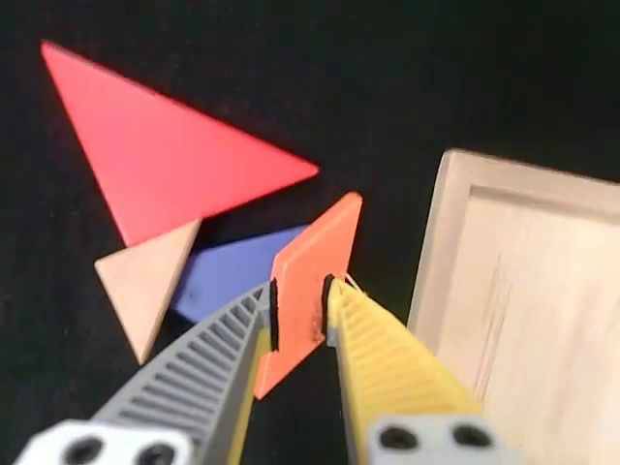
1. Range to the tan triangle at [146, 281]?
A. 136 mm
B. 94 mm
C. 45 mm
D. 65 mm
A
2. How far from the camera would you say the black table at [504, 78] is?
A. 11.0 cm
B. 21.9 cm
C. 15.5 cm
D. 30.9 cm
C
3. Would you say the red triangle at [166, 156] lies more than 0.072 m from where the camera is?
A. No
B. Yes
B
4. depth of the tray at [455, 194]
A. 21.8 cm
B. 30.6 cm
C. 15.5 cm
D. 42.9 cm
C
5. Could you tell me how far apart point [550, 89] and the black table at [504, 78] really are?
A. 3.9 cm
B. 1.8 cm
B
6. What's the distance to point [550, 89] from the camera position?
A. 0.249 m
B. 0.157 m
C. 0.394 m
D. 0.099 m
B
